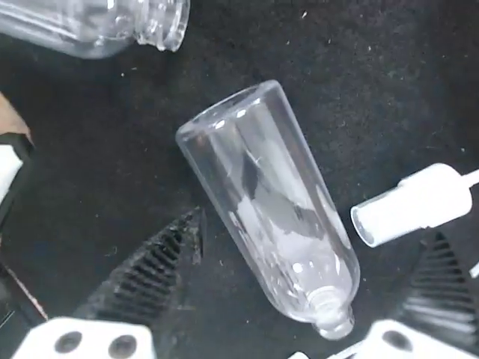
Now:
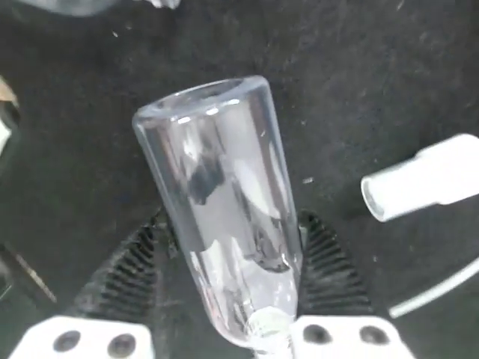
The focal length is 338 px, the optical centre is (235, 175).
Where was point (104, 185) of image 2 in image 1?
[107, 210]
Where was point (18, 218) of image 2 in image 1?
[23, 244]
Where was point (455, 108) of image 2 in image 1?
[426, 134]
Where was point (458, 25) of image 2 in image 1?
[422, 63]
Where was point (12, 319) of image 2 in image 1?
[11, 348]
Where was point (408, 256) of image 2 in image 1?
[396, 276]
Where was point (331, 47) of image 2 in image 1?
[312, 83]
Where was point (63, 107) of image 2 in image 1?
[72, 138]
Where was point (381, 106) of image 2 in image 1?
[359, 134]
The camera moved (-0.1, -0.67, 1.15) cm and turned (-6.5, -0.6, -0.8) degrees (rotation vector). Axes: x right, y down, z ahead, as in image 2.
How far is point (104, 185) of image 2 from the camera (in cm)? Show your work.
In image 1: (107, 210)
Lens distortion: small
With the camera's turn undone = (107, 210) rotated by (6.5, 0.6, 0.8) degrees = (111, 170)
Parallax in y = 170 − 185 = -15 px
Pixels from centre = 170 − 175 = -5 px
Depth = (focal length × move down − pixels from centre × move ahead) / parallax = (338 × (-0.67) − (-5) × 1.15) / (-15) = (-226.46 − (-5.75)) / (-15) = -220.71 / (-15) = 14.7 cm
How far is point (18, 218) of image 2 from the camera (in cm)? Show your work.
In image 1: (23, 244)
Lens distortion: small
With the camera's turn undone = (23, 244) rotated by (6.5, 0.6, 0.8) degrees = (31, 202)
Parallax in y = 202 − 218 = -16 px
Pixels from centre = 202 − 175 = 27 px
Depth = (focal length × move down − pixels from centre × move ahead) / parallax = (338 × (-0.67) − 27 × 1.15) / (-16) = (-226.46 − 31.05) / (-16) = -257.51 / (-16) = 16.1 cm
